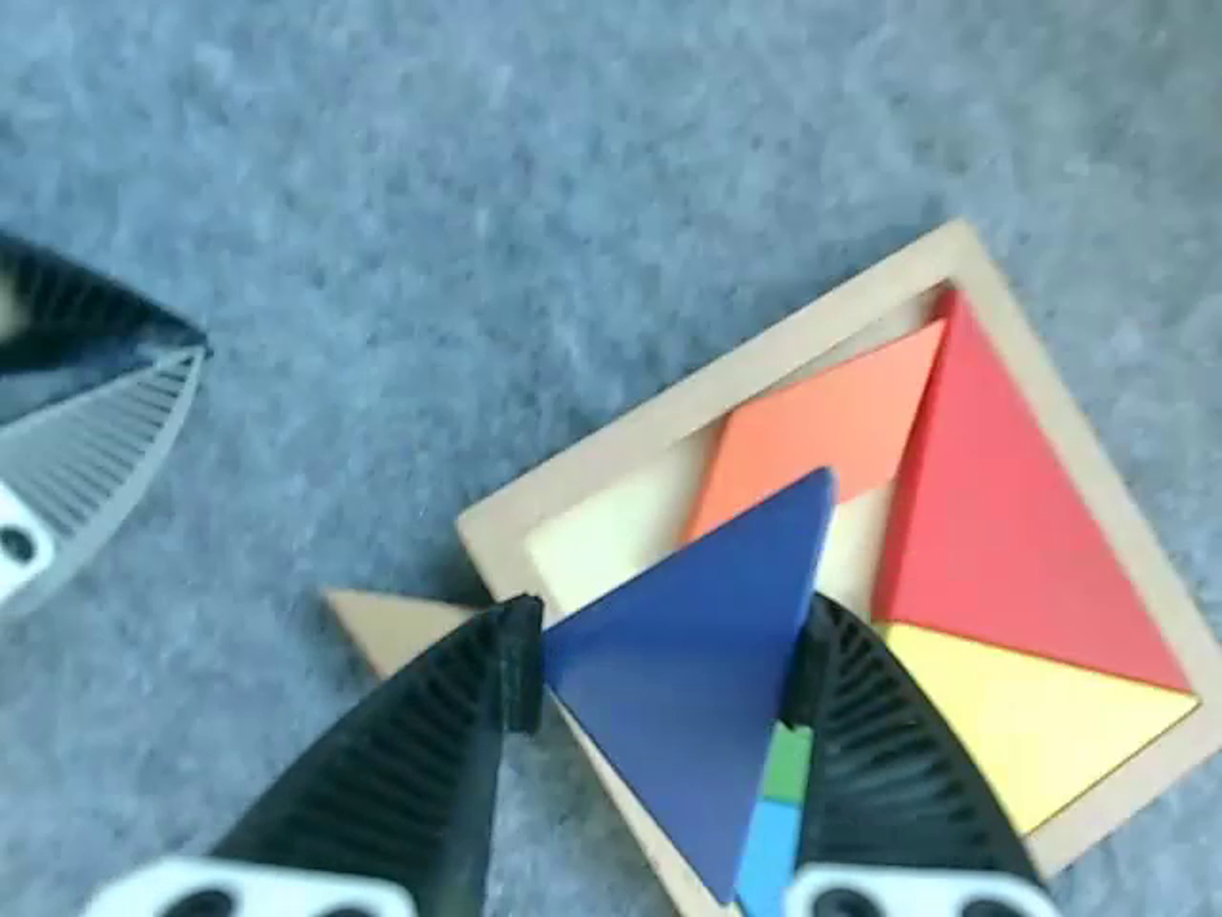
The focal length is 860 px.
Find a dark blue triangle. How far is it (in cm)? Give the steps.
Pixel: (697, 671)
Endpoints: (551, 627), (787, 691)
Apparent size = √((787 - 551)² + (691 - 627)²) = 245 px
Physical size ≈ 3.2 cm
Distance from the camera = focal length × physical size / apparent size = 860 × 3.2 / 245 = 11.2 cm
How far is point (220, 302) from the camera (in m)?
0.176
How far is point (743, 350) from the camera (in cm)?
17.3
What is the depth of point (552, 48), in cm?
18.3
